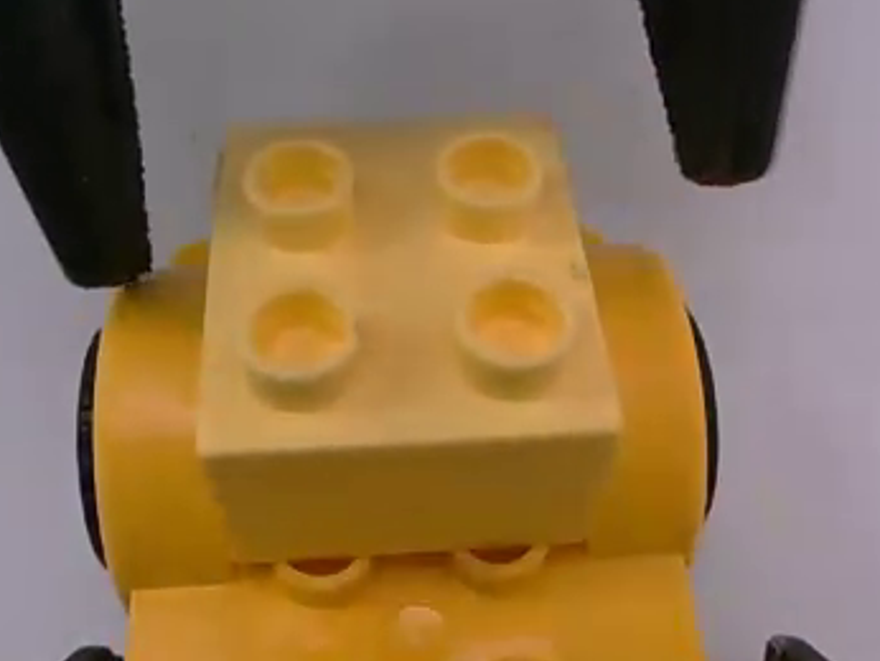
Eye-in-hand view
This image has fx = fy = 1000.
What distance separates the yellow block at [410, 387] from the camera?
Somewhere near 7.5 cm.
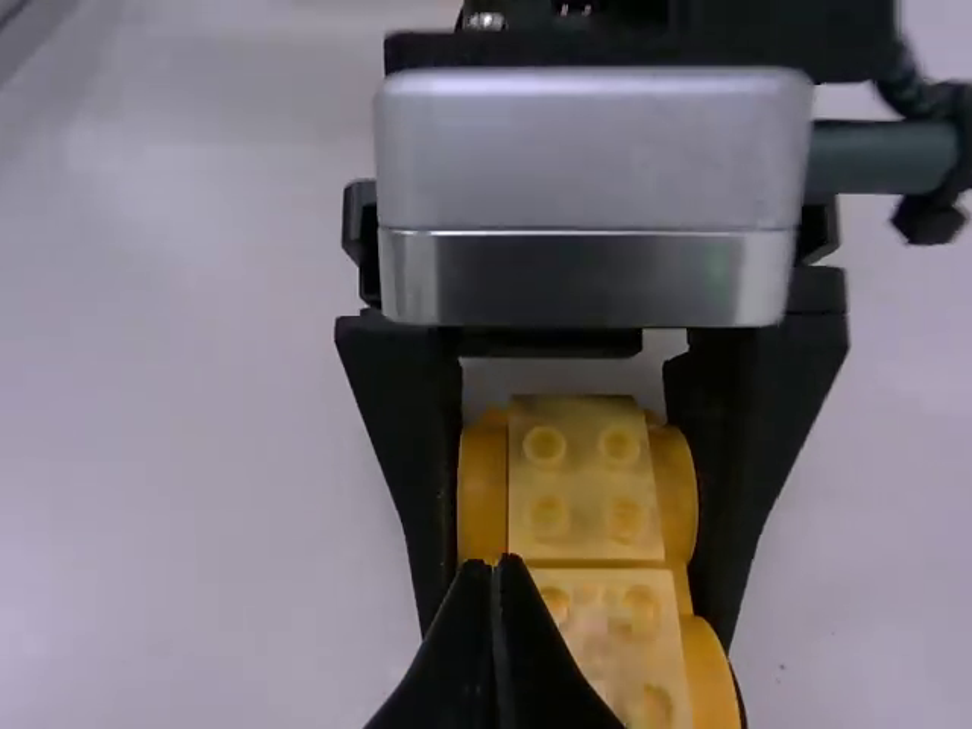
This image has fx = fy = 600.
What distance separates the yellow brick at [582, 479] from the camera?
Somewhere near 12.5 cm.
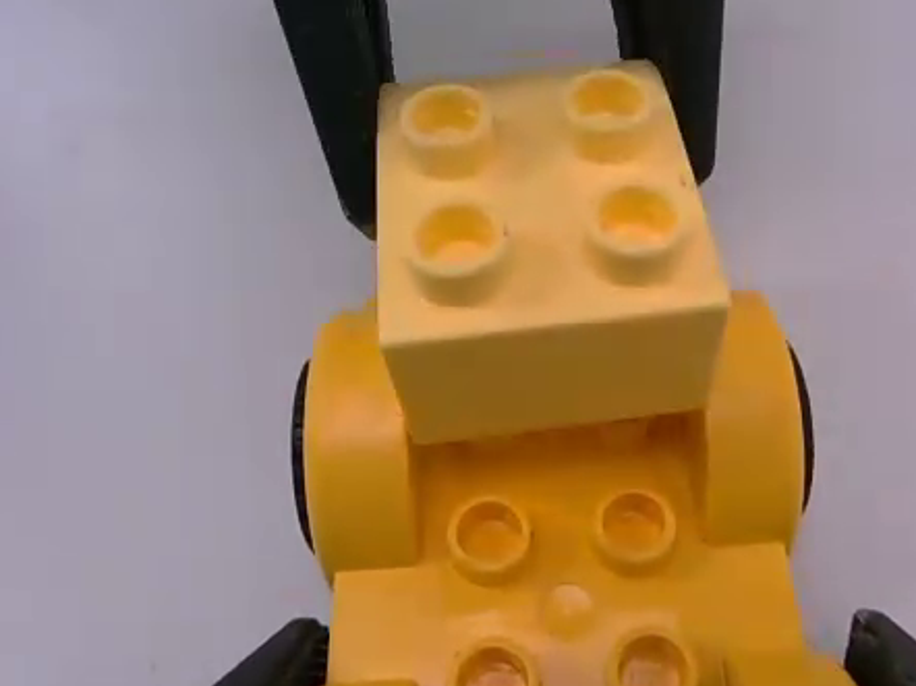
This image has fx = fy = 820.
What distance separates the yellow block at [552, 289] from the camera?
Somewhere near 7.5 cm.
